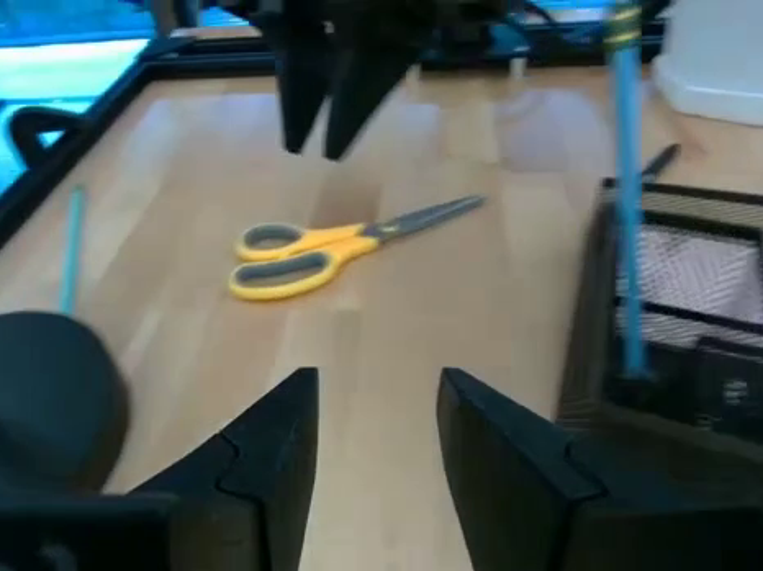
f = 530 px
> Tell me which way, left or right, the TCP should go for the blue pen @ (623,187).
I'd say right.
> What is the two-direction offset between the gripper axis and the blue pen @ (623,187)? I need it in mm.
Move the gripper 103 mm to the right and 26 mm up.
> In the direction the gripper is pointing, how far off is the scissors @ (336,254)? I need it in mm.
Around 251 mm to go.
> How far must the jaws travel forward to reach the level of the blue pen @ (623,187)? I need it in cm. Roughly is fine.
Approx. 11 cm.
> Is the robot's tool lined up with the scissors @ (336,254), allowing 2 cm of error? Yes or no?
No
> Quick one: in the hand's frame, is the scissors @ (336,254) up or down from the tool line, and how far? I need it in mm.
For the arm to point straight at the scissors @ (336,254), its up/down shift in the gripper frame is 38 mm down.
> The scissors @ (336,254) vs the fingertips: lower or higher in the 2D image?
In the 2D image, the scissors @ (336,254) appears higher than the fingertips.
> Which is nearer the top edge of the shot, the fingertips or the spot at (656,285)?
The spot at (656,285) is closer to the top edge than the fingertips.
